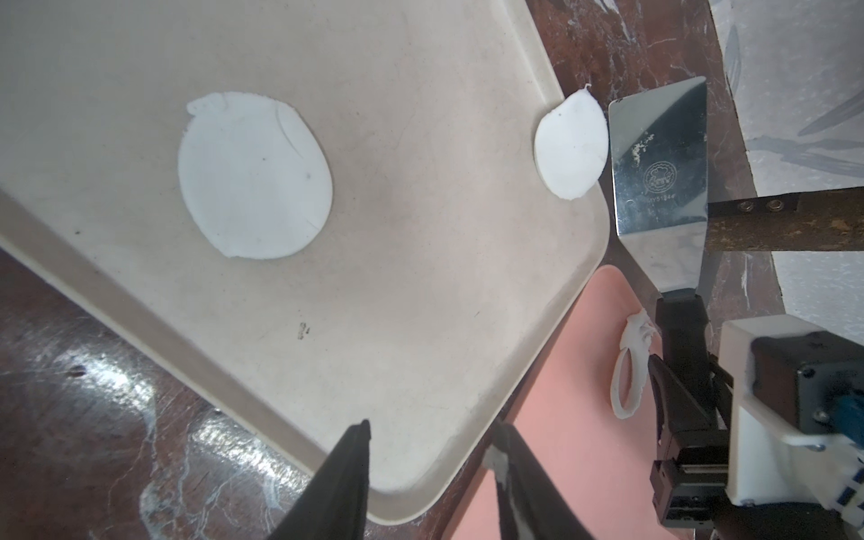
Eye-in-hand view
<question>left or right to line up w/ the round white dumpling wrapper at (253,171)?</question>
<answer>Hmm, left.</answer>
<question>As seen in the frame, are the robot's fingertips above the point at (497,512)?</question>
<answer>Yes.</answer>
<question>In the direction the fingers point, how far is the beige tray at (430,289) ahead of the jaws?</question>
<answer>That'd be 99 millimeters.</answer>
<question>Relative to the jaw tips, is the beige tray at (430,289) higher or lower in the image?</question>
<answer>In the image, the beige tray at (430,289) appears higher than the jaw tips.</answer>
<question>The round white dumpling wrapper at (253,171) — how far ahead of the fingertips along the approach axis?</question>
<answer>The round white dumpling wrapper at (253,171) is 77 millimeters ahead.</answer>
